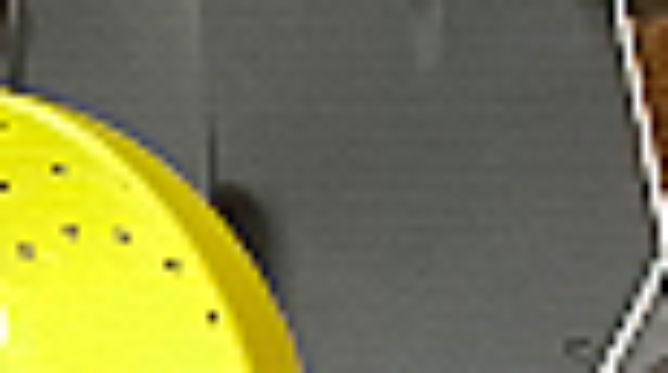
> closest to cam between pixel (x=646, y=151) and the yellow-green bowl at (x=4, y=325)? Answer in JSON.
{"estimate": "yellow-green bowl at (x=4, y=325)"}
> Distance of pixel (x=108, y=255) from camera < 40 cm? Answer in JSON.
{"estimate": true}
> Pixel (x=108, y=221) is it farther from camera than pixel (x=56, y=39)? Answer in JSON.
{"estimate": false}
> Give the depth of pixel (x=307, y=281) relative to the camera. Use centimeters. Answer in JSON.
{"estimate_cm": 44.4}
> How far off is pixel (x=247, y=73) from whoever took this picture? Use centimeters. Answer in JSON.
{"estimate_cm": 46.4}
